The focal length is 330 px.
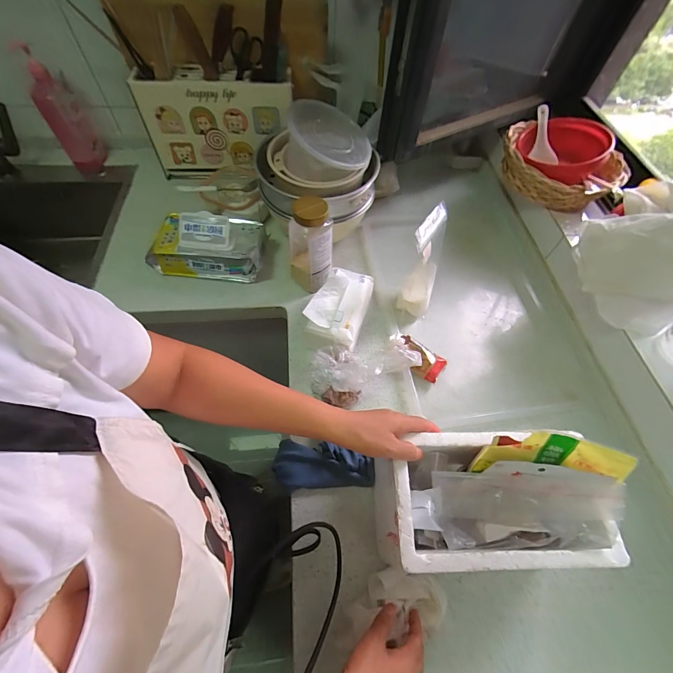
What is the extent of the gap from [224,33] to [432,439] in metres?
0.854

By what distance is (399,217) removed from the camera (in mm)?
885

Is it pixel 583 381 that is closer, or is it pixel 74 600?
pixel 74 600

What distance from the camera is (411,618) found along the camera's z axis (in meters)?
0.423

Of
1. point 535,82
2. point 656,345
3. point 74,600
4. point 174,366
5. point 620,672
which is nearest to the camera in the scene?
point 74,600

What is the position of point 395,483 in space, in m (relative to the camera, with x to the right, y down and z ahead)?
(0.070, 0.174, 0.393)

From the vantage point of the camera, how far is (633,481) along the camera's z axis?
22.64 inches

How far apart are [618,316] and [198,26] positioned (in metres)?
0.965

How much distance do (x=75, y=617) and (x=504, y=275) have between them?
90.2 centimetres

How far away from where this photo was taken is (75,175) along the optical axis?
2.979ft

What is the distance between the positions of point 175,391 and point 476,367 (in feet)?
1.799

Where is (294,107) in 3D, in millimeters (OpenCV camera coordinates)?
(-81, -438, 638)

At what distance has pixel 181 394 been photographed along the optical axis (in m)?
0.348

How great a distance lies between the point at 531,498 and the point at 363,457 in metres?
0.234

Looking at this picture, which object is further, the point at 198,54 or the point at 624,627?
the point at 198,54

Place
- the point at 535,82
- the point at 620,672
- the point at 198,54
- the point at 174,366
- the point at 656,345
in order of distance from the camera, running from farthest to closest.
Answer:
the point at 535,82 > the point at 198,54 > the point at 656,345 > the point at 620,672 > the point at 174,366

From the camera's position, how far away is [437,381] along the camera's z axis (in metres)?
0.642

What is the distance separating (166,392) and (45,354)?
0.533ft

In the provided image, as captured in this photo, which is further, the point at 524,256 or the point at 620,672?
the point at 524,256

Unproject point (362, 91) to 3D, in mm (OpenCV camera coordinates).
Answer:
(65, -609, 824)

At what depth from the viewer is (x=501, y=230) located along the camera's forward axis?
839 millimetres

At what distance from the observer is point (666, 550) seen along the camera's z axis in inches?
20.86

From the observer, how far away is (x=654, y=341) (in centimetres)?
58.0
